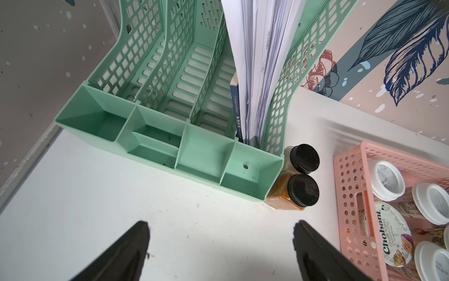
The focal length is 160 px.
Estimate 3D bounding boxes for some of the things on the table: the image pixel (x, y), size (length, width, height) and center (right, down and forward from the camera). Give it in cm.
glass jar with black lid: [290, 191]; [4.9, 4.5, 10.5]; [9.9, 8.5, 27.4] cm

